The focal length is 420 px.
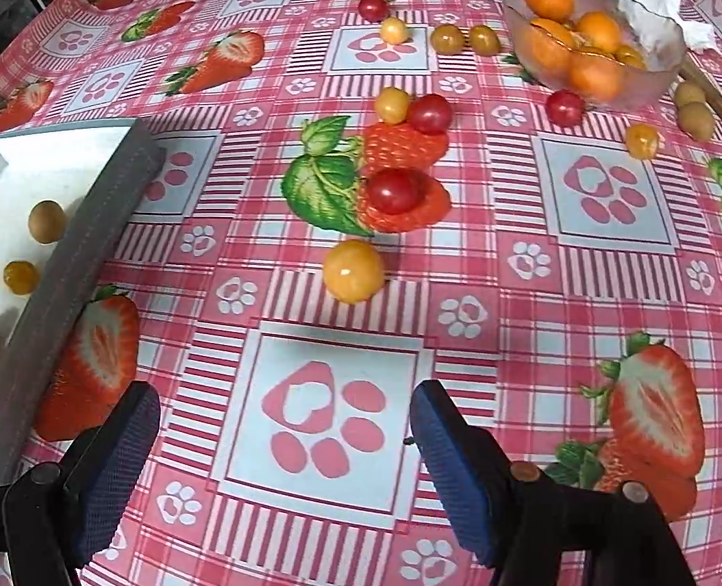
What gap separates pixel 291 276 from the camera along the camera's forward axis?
0.601 feet

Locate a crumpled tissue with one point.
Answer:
(662, 7)

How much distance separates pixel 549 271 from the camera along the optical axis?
0.561ft

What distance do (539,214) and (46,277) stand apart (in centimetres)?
23.4

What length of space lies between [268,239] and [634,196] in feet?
0.624

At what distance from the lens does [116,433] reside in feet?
0.262

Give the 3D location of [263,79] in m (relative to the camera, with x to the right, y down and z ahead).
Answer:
(-0.062, -0.147, 0.257)

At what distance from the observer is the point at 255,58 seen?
0.894 ft

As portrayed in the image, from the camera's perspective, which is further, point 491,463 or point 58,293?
point 58,293

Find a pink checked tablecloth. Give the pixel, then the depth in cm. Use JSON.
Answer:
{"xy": [499, 291], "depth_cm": 16.9}

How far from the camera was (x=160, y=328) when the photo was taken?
7.01 inches

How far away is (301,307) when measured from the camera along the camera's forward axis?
17.6cm

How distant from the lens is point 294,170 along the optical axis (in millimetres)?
212

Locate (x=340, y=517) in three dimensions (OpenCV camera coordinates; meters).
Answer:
(-0.004, 0.081, 0.136)

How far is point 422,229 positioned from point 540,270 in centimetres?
5.6

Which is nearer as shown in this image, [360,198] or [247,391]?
[247,391]

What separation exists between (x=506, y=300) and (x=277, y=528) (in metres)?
0.125

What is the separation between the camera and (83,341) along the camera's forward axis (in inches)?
7.04

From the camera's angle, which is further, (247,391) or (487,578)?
(247,391)
